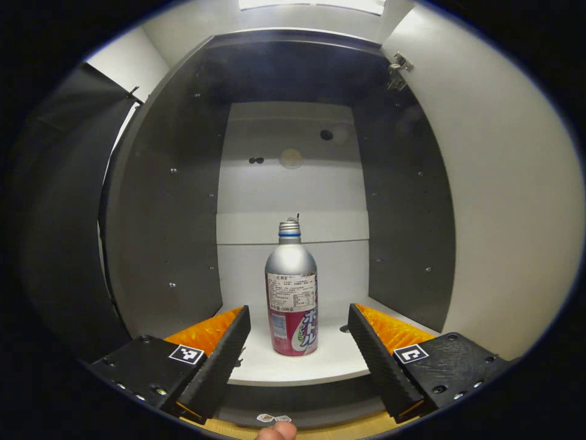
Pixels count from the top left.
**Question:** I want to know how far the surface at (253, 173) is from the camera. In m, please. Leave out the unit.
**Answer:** 0.422

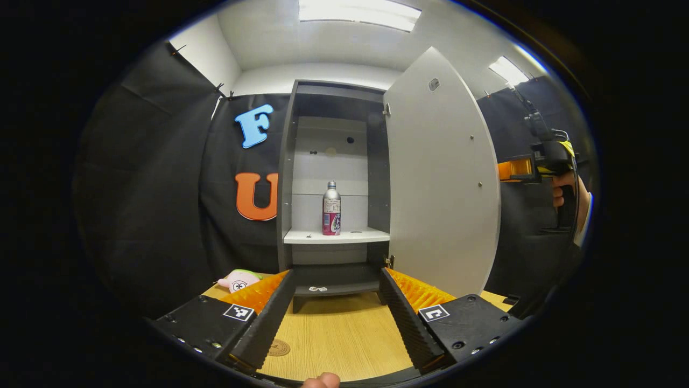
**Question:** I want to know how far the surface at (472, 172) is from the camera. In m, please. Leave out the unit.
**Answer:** 0.237

